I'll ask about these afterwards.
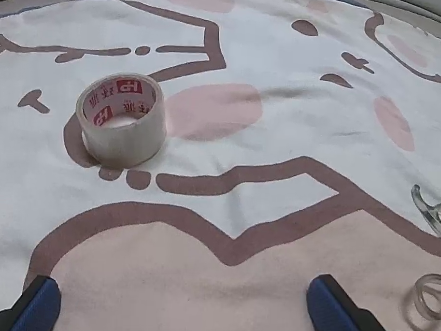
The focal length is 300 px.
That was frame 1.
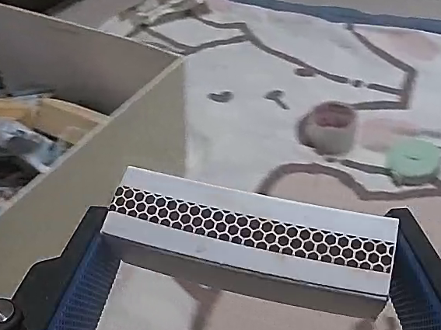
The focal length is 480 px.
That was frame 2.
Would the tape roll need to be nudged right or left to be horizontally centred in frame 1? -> right
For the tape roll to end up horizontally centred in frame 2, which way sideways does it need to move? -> left
